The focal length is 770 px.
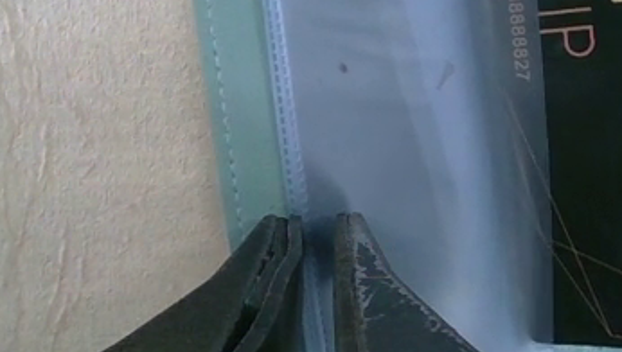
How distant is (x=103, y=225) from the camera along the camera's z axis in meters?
0.158

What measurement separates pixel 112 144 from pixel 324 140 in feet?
0.136

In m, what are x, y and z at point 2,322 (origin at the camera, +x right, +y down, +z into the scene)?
(-0.061, 0.029, 0.161)

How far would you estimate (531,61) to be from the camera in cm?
14.9

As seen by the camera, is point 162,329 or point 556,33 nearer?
point 162,329

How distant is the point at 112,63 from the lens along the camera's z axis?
0.491 ft

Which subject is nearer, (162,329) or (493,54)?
(162,329)

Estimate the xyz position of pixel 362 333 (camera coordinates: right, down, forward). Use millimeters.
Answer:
(6, 17, 89)

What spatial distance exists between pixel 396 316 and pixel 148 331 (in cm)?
2.9

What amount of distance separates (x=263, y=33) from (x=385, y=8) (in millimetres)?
24

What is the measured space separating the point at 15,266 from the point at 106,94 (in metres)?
0.039

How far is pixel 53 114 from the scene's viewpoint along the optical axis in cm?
15.1

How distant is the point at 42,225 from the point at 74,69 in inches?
1.25

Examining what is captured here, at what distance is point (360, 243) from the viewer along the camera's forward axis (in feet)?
0.404

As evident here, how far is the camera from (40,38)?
14.7 centimetres

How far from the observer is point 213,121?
0.506 feet

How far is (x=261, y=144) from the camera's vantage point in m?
0.156

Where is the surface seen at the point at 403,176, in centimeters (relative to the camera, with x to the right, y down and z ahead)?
(1.9, 0.0, 15.7)

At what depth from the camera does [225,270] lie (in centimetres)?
11.1

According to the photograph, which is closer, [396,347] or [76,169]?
[396,347]

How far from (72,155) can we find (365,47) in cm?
6.1
